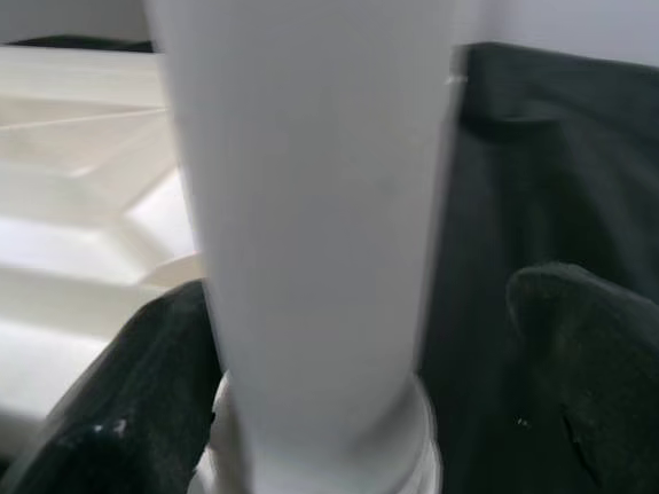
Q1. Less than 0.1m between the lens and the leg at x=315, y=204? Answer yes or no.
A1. Yes.

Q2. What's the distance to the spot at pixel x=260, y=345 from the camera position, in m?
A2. 0.065m.

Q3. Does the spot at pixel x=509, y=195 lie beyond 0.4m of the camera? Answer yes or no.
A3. No.

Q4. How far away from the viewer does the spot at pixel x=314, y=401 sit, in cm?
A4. 6.8cm.

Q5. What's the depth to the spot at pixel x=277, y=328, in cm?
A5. 6.2cm.

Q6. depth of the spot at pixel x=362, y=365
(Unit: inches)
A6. 2.6in.

